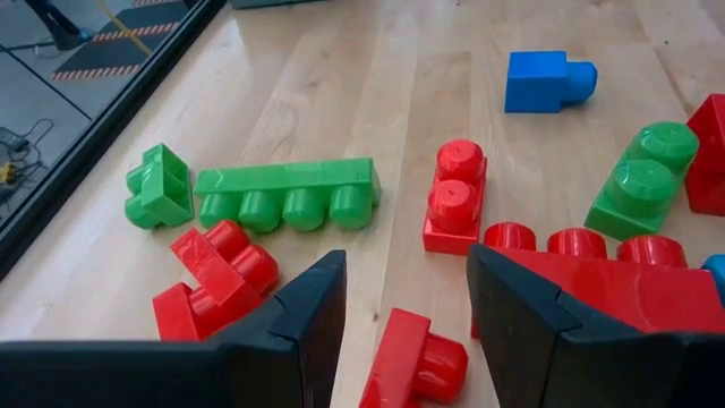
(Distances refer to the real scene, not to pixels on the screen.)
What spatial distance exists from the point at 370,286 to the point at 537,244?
0.099 meters

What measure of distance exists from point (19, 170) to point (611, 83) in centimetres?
267.9

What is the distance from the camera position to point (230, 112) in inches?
14.02

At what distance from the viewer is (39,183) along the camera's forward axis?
0.320m

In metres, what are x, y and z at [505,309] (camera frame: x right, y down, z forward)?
(0.030, 0.022, 0.078)

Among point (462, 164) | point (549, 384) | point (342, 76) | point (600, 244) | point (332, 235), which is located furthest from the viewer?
point (342, 76)

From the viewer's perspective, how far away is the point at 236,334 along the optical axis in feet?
0.201

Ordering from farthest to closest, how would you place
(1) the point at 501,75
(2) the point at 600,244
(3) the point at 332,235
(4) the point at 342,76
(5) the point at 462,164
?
1. (4) the point at 342,76
2. (1) the point at 501,75
3. (3) the point at 332,235
4. (5) the point at 462,164
5. (2) the point at 600,244

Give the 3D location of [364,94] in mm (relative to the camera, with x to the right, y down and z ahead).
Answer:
(-1, -102, 329)

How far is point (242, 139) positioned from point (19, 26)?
4.536 meters

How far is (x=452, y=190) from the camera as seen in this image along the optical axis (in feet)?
0.647

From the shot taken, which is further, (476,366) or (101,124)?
(101,124)

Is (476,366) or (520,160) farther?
(520,160)

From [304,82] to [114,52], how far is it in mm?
3085

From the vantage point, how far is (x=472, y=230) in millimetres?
203

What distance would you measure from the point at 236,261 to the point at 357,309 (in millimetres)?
75

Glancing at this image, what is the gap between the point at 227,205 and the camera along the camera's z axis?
0.811 feet

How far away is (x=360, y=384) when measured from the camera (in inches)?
7.24

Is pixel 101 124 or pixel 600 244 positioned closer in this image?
pixel 600 244

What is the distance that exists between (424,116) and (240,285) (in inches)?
7.45

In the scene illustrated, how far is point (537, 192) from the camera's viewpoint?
23.0 cm

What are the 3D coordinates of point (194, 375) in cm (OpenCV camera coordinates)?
(-1.7, 1.7, 3.6)

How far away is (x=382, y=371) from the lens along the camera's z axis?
15.7 centimetres
